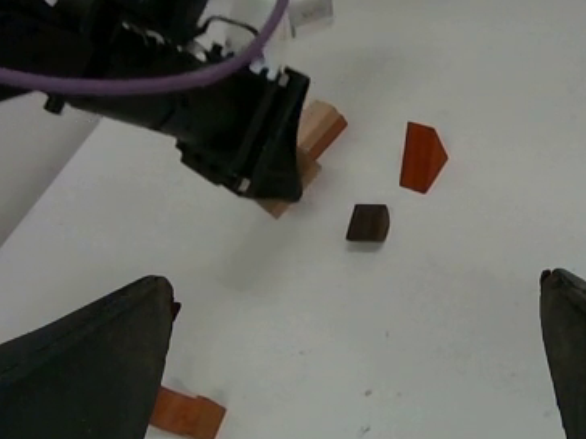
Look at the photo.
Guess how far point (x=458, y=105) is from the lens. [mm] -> 581 millimeters.
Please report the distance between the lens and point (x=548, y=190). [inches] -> Maybe 19 inches.
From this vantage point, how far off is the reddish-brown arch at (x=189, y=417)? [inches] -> It's about 20 inches away.
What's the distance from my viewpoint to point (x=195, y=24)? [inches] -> 15 inches.
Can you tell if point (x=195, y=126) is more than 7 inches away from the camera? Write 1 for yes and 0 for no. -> 1
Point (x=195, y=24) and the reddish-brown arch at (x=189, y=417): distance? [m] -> About 0.30 meters.
